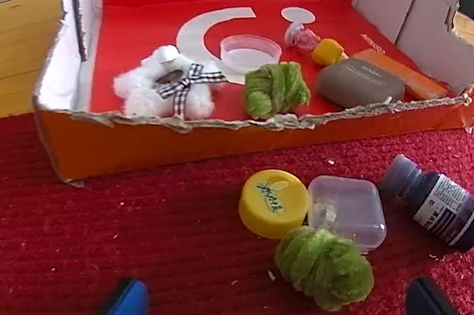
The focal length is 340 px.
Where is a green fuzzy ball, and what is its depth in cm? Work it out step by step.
Location: (323, 266)
Edge pixels: (305, 294), (345, 239)
Apparent size = √((345 - 305)² + (294 - 239)²) = 68 px
Actual size ≈ 2.5 cm
Depth = focal length × actual size / apparent size = 340 × 2.5 / 68 = 12.5 cm
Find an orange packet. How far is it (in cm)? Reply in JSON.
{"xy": [422, 89], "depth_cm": 22.1}
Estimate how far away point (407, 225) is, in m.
0.163
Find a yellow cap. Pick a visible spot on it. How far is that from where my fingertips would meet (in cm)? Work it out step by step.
Where the fingertips would meet: pixel (274, 272), depth ≈ 13.1 cm
Yellow cap: pixel (273, 203), depth ≈ 14.3 cm
Ahead = object depth - fingertip depth = 14.3 - 13.1 = 1.2 cm
Right of the fingertips ≈ 0.0 cm
Down from the fingertips ≈ -2.6 cm
Straight-line distance = √(ahead² + right² + down²) = √(1.2² + 0.0² + (-2.6)²) = 2.9 cm
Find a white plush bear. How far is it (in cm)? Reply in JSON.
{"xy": [136, 86], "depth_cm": 16.6}
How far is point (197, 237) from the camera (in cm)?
13.9
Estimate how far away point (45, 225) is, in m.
0.126
